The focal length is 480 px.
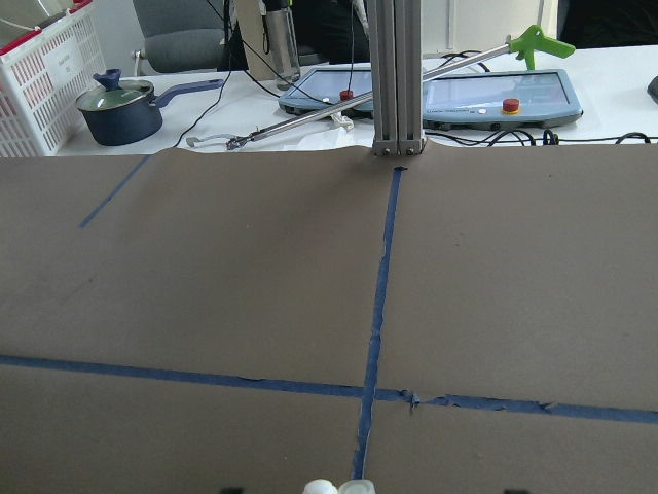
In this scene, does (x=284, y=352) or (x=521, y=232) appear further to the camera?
(x=521, y=232)

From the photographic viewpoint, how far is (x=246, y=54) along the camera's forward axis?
120.2 cm

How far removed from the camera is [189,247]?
0.556 metres

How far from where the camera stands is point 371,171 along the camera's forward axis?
0.639 metres

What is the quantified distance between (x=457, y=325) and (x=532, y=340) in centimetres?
6.1

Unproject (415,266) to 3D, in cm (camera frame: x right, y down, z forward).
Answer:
(8.7, 2.1, 48.4)

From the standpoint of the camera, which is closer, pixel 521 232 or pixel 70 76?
pixel 521 232

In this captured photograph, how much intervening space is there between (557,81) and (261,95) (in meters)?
0.673

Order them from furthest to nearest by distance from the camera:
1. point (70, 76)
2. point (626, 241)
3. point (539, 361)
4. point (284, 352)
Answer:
point (70, 76)
point (626, 241)
point (284, 352)
point (539, 361)

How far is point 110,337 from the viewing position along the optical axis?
1.499 feet

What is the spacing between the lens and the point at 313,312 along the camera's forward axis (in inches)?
17.76

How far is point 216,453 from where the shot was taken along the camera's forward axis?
1.151 feet

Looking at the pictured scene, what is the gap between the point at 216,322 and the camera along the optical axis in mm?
455

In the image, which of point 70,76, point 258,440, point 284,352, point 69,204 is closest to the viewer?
point 258,440

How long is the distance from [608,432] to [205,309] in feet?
1.160

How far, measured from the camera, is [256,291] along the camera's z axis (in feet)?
1.582

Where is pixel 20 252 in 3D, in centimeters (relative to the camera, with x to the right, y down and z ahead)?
(-38.5, 0.9, 58.8)

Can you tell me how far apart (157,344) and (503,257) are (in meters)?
0.346

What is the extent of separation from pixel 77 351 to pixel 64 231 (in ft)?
0.765

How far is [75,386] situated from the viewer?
41.5 centimetres

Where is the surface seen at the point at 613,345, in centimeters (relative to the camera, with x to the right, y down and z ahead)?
(22.9, 8.1, 38.3)

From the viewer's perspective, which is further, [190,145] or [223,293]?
[190,145]

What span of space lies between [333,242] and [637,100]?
30.45 inches
